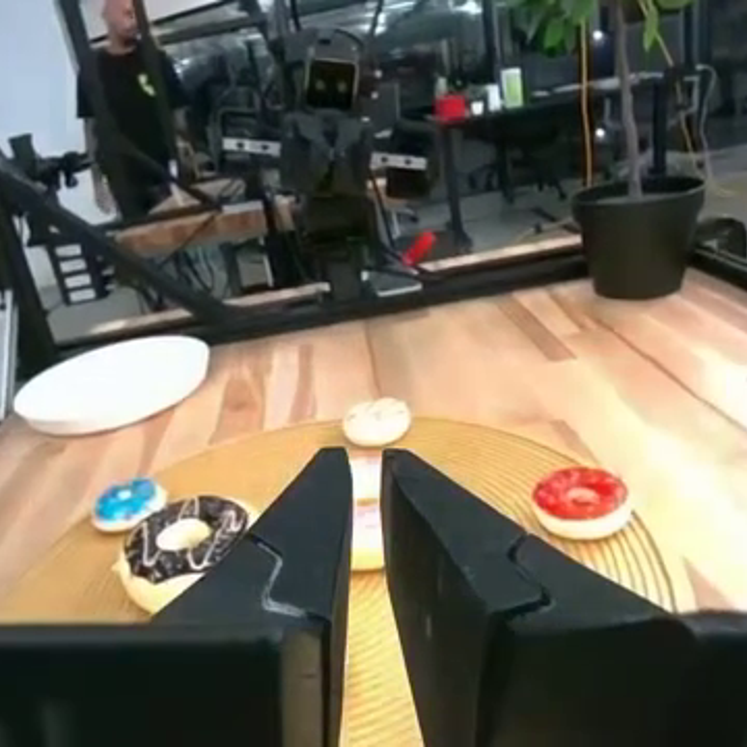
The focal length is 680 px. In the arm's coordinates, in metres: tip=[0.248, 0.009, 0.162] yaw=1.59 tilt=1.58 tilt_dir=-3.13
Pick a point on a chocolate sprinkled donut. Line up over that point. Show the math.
Chocolate sprinkled donut: at (156, 563)
Going straight down, the gripper lands: below the picture
Gap right in the picture ≈ -0.121 m
Gap up in the picture ≈ 0.189 m
Picture right, in the arm's axes = (cos(yaw), sin(yaw)) = (cos(1.59), sin(1.59)) = (-0.019, 1.000)
Picture up, in the arm's axes = (-sin(yaw), cos(yaw)) = (-1.000, -0.019)
Move = gap right × picture right + gap up × picture up = -0.121 × (-0.019, 1.000) + 0.189 × (-1.000, -0.019) = (-0.187, -0.125) m
New position = tip + move = (0.248, 0.009) + (-0.187, -0.125) = (0.061, -0.116) m
Distance to move = √((-0.187)² + (-0.125)²) = 0.225 m
Lined up already (within 0.02 m)? 0.225 ≥ 0.02, so no
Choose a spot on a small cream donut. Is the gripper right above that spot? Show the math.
Small cream donut: at (378, 422)
Going straight down, the gripper lands: below the picture
Gap right in the picture ≈ 0.002 m
Gap up in the picture ≈ 0.335 m
Picture right, in the arm's axes = (cos(yaw), sin(yaw)) = (cos(1.59), sin(1.59)) = (-0.019, 1.000)
Picture up, in the arm's axes = (-sin(yaw), cos(yaw)) = (-1.000, -0.019)
Move = gap right × picture right + gap up × picture up = 0.002 × (-0.019, 1.000) + 0.335 × (-1.000, -0.019) = (-0.335, -0.004) m
New position = tip + move = (0.248, 0.009) + (-0.335, -0.004) = (-0.087, 0.005) m
Distance to move = √((-0.335)² + (-0.004)²) = 0.335 m
Lined up (within 0.02 m)? 0.335 ≥ 0.02, so no
